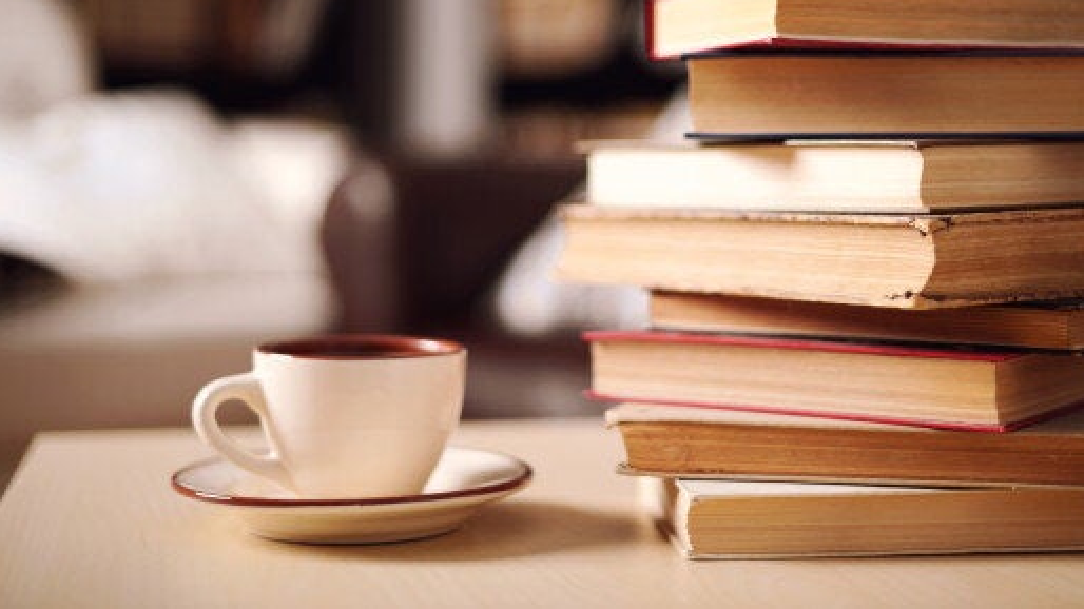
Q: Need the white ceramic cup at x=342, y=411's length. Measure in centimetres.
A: 9.8 cm.
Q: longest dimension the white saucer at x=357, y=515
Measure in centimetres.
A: 12.6 cm.
